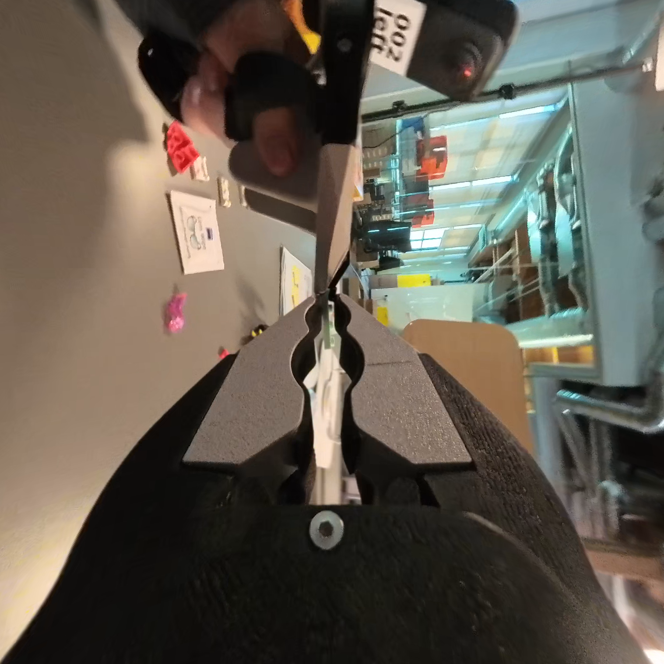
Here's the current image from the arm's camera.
Checking: how far is pixel (464, 439) from my camera right now?
[A] 0.13m
[B] 0.07m
B
Depth check: which is nearer the camera, pixel (633, 377) or pixel (176, 562)?
[A] pixel (176, 562)
[B] pixel (633, 377)
A
Please report the distance between the lens and pixel (92, 426).
[A] 0.15m
[B] 0.07m
A
Pixel (617, 274) vs pixel (394, 142), which is nearer the lens?
[A] pixel (394, 142)
[B] pixel (617, 274)
B
Straight-line distance, pixel (92, 426) to pixel (394, 142)?
[A] 4.15m
[B] 13.55m
[C] 7.50m
A
What's the distance from my viewpoint to pixel (642, 312)?
[A] 2.44m
[B] 1.60m
A
distance pixel (176, 562) and pixel (642, 312)
[A] 1.83m
[B] 0.96m
[C] 3.51m
C
